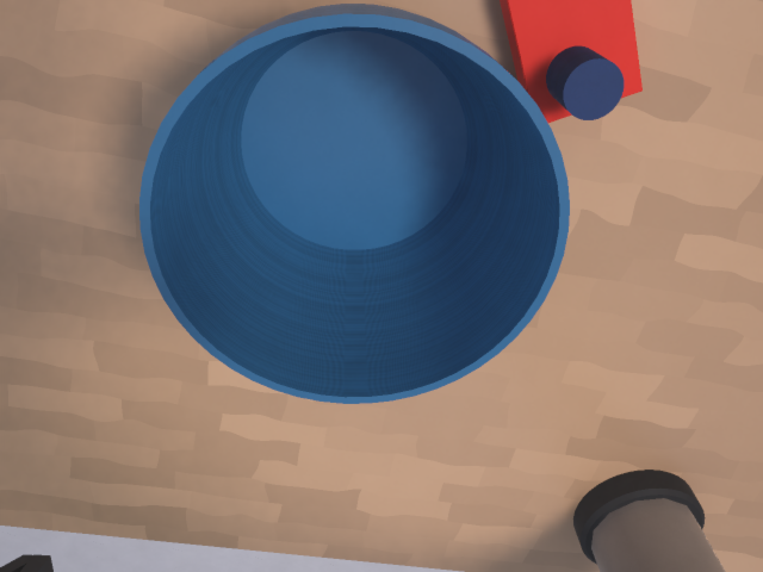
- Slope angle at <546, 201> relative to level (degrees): 88
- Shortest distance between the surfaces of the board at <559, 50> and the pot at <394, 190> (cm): 1.9
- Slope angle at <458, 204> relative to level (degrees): 70
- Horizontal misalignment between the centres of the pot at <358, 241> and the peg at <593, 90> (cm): 10.8
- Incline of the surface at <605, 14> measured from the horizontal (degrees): 0
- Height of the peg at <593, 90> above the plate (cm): 2.7
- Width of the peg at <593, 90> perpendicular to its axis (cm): 2.6
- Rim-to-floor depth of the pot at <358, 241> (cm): 10.2
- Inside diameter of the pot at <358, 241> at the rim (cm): 14.9
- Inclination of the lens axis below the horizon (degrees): 59
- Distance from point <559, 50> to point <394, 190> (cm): 10.4
